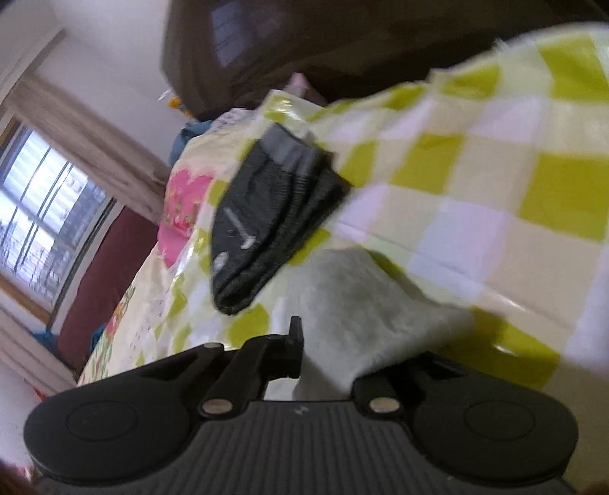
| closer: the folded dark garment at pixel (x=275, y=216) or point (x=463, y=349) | point (x=463, y=349) |
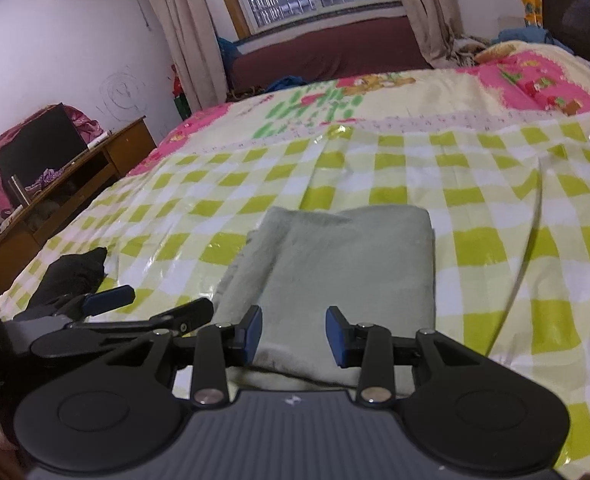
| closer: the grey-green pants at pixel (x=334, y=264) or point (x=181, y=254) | grey-green pants at pixel (x=334, y=264) |
